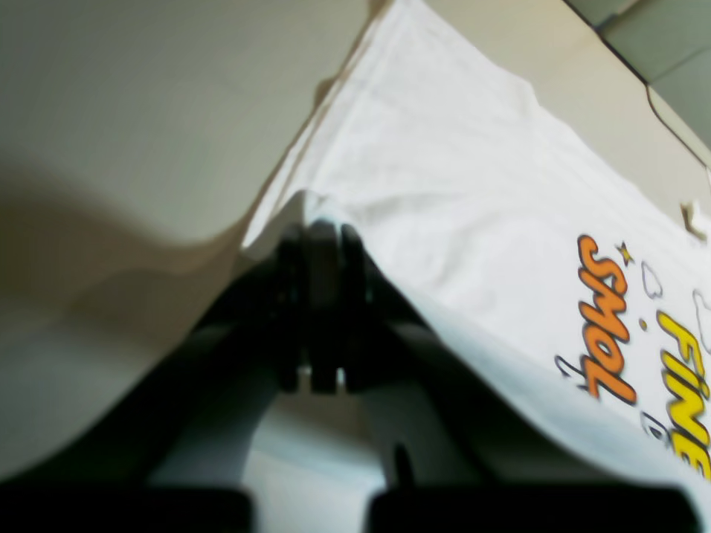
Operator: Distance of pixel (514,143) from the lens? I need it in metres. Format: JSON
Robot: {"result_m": 0.319}
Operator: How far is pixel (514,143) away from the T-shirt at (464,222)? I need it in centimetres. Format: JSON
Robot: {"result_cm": 9.9}
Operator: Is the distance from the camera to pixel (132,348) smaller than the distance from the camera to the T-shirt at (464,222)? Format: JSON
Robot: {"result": true}
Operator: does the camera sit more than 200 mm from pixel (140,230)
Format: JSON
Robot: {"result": false}
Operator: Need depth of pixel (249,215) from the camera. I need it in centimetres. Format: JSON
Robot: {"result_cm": 19.1}
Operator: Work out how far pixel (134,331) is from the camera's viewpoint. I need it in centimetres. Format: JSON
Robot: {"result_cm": 14.9}
